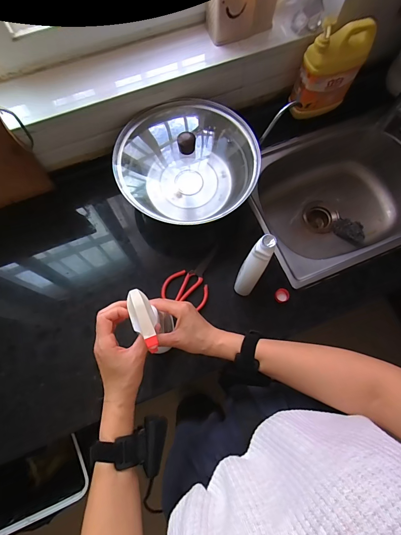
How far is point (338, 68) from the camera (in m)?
0.672
